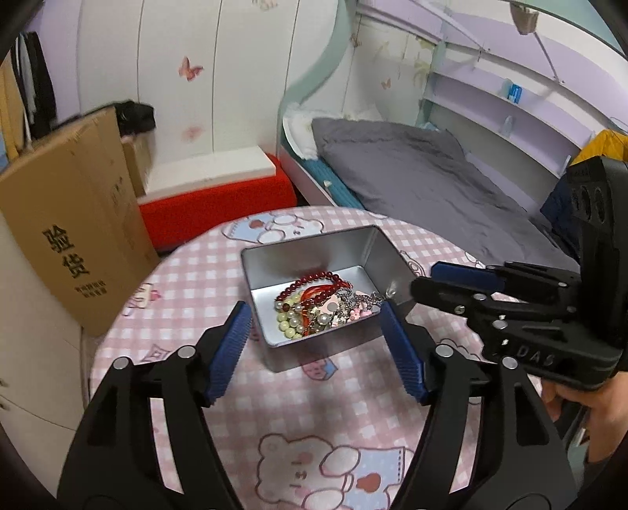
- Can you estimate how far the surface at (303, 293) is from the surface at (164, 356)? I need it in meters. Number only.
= 0.154
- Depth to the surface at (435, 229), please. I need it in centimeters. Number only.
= 72.9
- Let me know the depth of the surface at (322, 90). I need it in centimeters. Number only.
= 122.0
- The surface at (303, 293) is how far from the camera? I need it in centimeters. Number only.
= 24.1
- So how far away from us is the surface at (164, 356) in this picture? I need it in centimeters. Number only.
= 17.4
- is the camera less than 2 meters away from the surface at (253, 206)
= Yes
